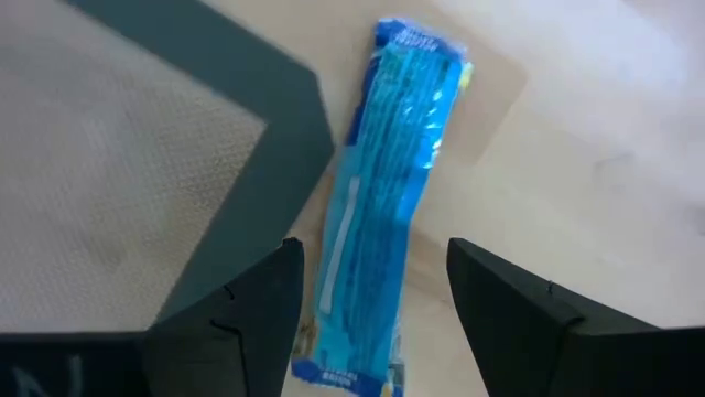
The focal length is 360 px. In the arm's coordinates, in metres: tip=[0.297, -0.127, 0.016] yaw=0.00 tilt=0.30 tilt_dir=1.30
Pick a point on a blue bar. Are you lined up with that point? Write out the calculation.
Blue bar: at (388, 199)
Where the gripper would land: (385, 256)
Gap right in the picture ≈ 0.000 m
Gap up in the picture ≈ 0.017 m
Picture right, in the arm's axes = (cos(yaw), sin(yaw)) = (cos(0.00), sin(0.00)) = (1.000, 0.000)
Picture up, in the arm's axes = (-sin(yaw), cos(yaw)) = (0.000, 1.000)
Move = gap right · picture right + gap up · picture up = 0.000 · (1.000, 0.000) + 0.017 · (0.000, 1.000) = (0.000, 0.017) m
New position = tip + move = (0.297, -0.127) + (0.000, 0.017) = (0.297, -0.110) m
Length of the move = √(0.000² + 0.017²) = 0.017 m
Lined up (within 0.02 m)? 0.017 < 0.02, so yes
